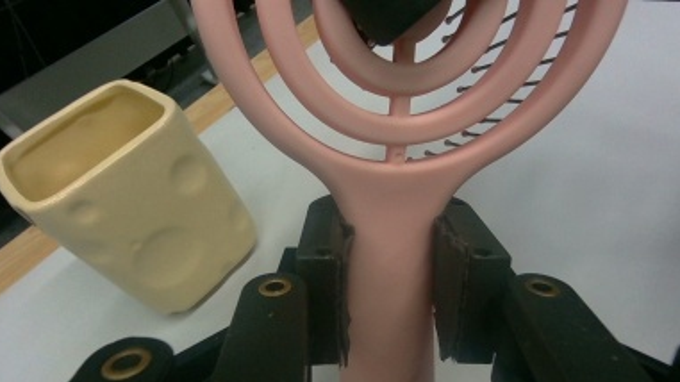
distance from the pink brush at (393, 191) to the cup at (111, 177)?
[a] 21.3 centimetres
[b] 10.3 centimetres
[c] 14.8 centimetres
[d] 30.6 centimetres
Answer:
c
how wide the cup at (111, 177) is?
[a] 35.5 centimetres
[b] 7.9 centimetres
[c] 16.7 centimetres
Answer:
b
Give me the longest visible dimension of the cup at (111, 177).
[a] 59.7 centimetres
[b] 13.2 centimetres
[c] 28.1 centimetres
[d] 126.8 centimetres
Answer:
b
